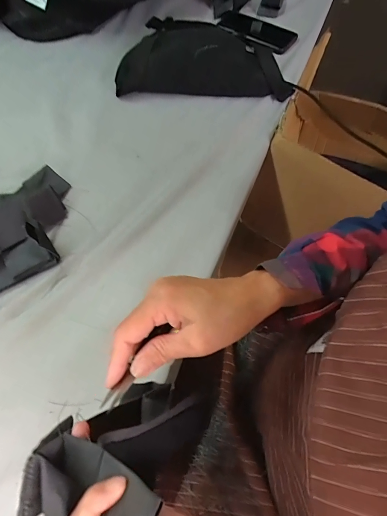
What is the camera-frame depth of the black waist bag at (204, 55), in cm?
58.1
